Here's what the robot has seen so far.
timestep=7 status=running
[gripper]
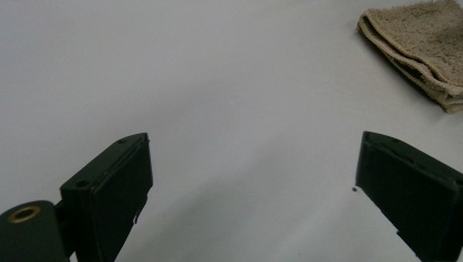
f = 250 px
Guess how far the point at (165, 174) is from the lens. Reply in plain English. 14.3cm from the camera.
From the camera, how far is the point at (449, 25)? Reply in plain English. Somewhere near 24.7cm.
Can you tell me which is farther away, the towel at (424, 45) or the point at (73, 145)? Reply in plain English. It's the towel at (424, 45).
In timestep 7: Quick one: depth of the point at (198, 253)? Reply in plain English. Approximately 12.1cm.
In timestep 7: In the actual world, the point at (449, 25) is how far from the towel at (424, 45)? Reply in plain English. It comes to 5.7cm.
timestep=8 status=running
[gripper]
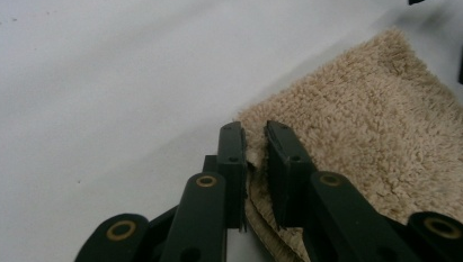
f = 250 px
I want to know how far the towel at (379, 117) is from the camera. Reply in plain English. About 11.2cm from the camera.
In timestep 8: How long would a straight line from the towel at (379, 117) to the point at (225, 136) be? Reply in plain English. 7.5cm or so.
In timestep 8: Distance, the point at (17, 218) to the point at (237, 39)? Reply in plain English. Roughly 13.0cm.
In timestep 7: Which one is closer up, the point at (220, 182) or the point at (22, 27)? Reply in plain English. The point at (220, 182) is closer to the camera.
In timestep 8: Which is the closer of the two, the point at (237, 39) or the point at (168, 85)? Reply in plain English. It looks like the point at (168, 85) is nearer.
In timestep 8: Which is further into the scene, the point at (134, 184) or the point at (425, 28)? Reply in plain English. The point at (425, 28), it's more distant.
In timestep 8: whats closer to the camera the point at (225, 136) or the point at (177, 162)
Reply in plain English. That would be the point at (225, 136).
